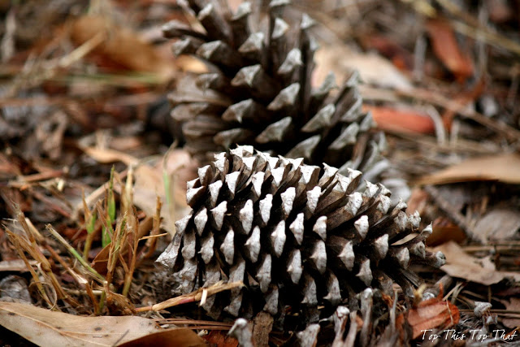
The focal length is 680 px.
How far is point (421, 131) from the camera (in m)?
0.340
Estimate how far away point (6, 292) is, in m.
0.224
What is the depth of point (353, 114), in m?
0.255
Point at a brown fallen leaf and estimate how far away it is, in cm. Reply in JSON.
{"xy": [121, 46], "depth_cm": 37.0}
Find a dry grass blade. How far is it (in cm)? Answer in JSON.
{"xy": [192, 297], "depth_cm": 20.8}
